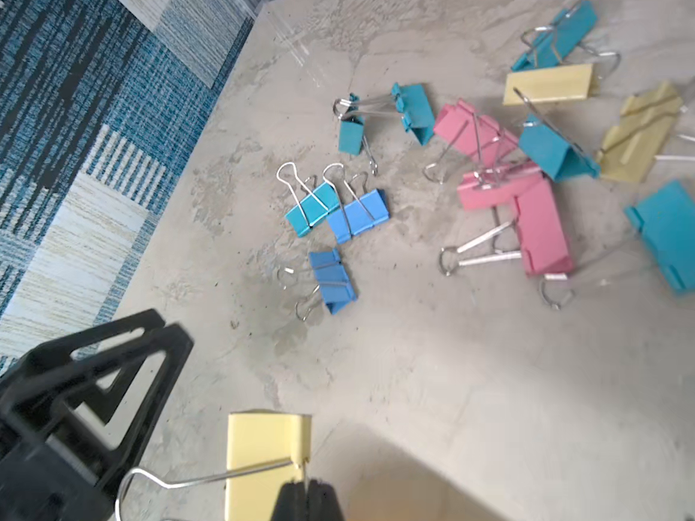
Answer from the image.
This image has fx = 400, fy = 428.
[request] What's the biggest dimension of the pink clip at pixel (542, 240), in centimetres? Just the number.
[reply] 5
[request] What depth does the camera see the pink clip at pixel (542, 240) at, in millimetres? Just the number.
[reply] 243
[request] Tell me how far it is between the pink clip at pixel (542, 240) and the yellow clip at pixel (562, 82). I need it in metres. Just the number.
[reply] 0.10
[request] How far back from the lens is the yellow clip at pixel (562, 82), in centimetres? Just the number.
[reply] 26
